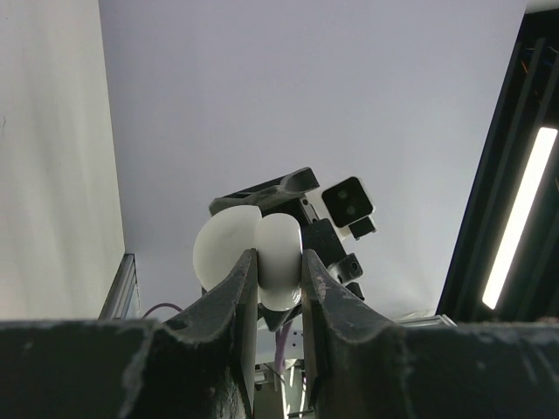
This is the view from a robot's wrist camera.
> Compute the depth of the spot at (391,256) in camera coordinates. Answer in millimeters. No need to be exact.
999 mm
> I'm trying to tell which is farther from the camera, the spot at (100,61) or the spot at (287,211).
The spot at (100,61)
> Looking at this photo, what's the depth of the spot at (147,141), in millimeters? No need to be exact.
713 mm
> need distance the spot at (100,61) to the spot at (147,141)
Answer in millimeters. No need to be exact.
191 mm
